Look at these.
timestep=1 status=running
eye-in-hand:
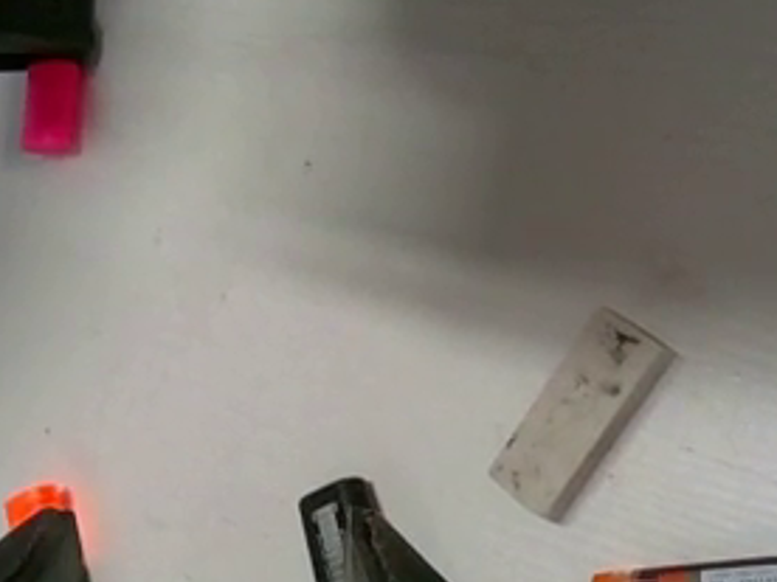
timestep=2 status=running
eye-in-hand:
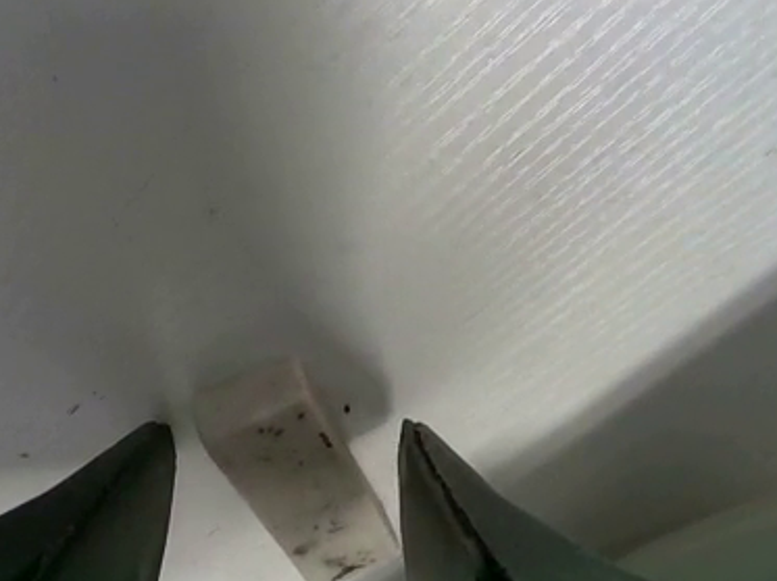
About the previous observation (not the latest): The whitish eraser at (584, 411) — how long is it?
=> 54 mm
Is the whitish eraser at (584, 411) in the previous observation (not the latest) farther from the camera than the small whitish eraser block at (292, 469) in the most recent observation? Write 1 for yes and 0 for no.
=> 1
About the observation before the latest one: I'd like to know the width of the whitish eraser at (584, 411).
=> 22 mm
